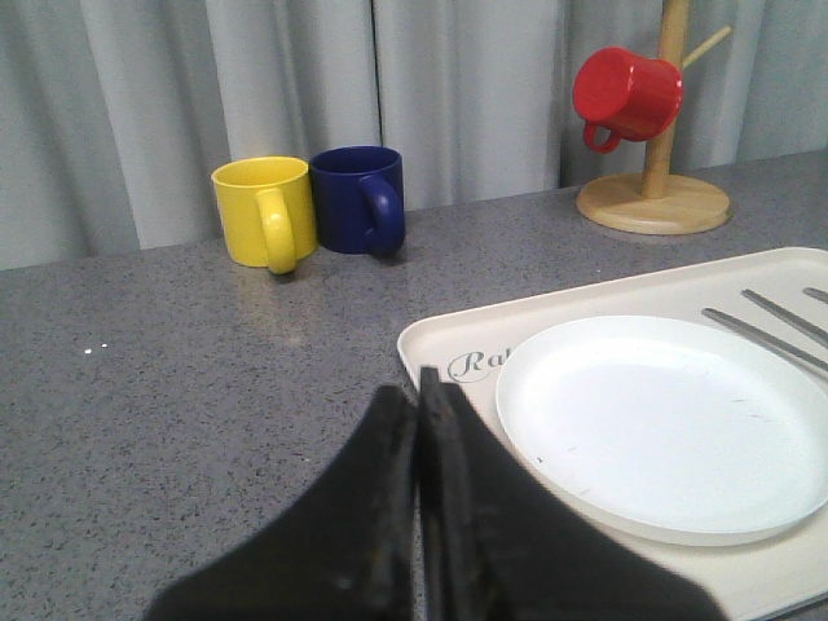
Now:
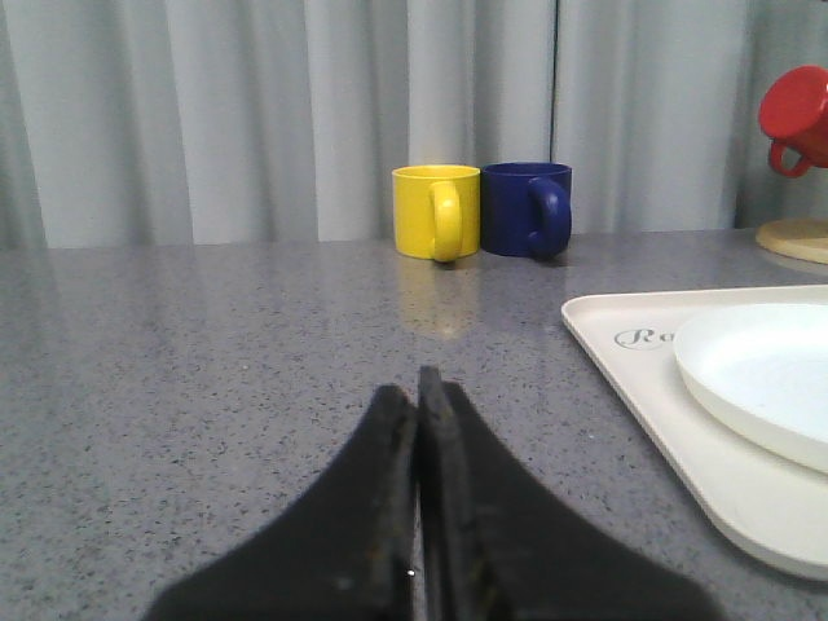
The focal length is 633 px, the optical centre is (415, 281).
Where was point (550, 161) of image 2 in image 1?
[381, 142]
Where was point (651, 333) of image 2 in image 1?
[481, 356]
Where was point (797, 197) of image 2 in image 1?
[614, 152]
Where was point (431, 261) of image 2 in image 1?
[268, 272]
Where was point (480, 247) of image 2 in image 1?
[318, 244]
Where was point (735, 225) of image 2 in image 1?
[560, 184]
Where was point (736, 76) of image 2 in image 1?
[553, 43]
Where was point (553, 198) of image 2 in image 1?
[383, 200]
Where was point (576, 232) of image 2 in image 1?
[414, 208]
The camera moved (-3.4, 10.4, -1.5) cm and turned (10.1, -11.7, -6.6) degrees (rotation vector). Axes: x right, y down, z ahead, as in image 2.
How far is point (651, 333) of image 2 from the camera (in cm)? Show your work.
Same point in image 1: (481, 356)
Lens distortion: small
Corrected for the turn = (481, 356) rotated by (-10.1, 11.7, 6.6) degrees = (605, 495)
Shift in y = 495 − 333 = 162 px
Pixels from centre = 495 − 281 = 214 px
Depth = (focal length × move down − pixels from centre × move ahead) ÷ shift = (633 × 10.4 − 214 × (-1.5)) ÷ 162 = (6583.2 − (-321)) ÷ 162 = 6904.2 ÷ 162 = 42.6 cm
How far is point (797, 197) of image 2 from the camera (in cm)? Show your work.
Same point in image 1: (614, 152)
Lens distortion: small
Corrected for the turn = (614, 152) rotated by (-10.1, 11.7, 6.6) degrees = (771, 292)
Shift in y = 292 − 197 = 95 px
Pixels from centre = 292 − 281 = 11 px
Depth = (focal length × move down − pixels from centre × move ahead) ÷ shift = (633 × 10.4 − 11 × (-1.5)) ÷ 95 = (6583.2 − (-16.5)) ÷ 95 = 6599.7 ÷ 95 = 69.5 cm
